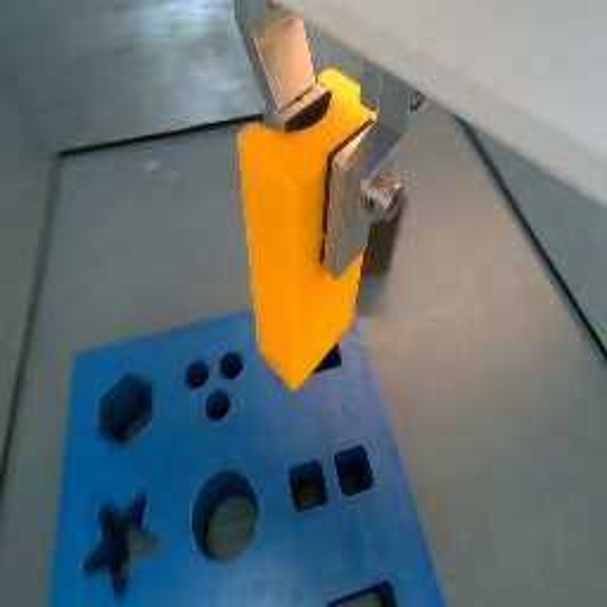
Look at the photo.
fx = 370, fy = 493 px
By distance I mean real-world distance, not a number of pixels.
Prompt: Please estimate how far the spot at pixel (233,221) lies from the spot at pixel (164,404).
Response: As the crow flies, the spot at pixel (233,221) to the spot at pixel (164,404) is 19.9 centimeters.

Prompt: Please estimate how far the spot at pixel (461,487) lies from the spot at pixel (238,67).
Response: As the crow flies, the spot at pixel (461,487) to the spot at pixel (238,67) is 44.8 centimeters.

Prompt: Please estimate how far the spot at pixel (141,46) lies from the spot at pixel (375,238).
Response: As the crow flies, the spot at pixel (141,46) to the spot at pixel (375,238) is 35.5 centimeters.

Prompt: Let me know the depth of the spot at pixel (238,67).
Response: From the viewpoint of this photo, the spot at pixel (238,67) is 48.9 centimeters away.

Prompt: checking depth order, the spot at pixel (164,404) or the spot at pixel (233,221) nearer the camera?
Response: In the depth comparison of the spot at pixel (164,404) and the spot at pixel (233,221), the closer one is the spot at pixel (164,404).

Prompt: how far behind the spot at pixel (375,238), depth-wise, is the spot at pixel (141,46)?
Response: The spot at pixel (141,46) sits deeper in the scene than the spot at pixel (375,238), by 11.0 centimeters.

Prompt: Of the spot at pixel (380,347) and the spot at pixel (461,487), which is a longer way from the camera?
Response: Between the spot at pixel (380,347) and the spot at pixel (461,487), the one lying at greater depth is the spot at pixel (380,347).

